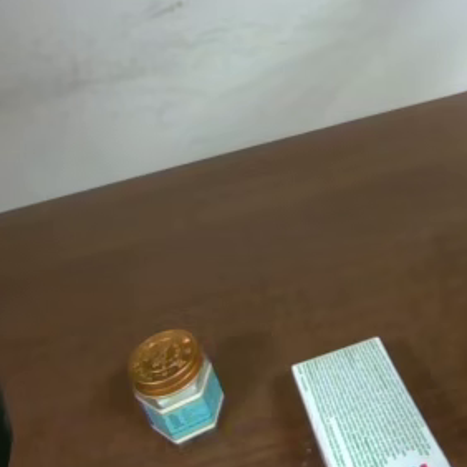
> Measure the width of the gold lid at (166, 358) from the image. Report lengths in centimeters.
3.9 centimeters
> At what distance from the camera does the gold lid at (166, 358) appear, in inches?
11.2 inches
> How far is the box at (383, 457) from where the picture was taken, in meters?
0.228 meters
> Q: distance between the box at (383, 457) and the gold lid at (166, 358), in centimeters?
12.1 centimeters
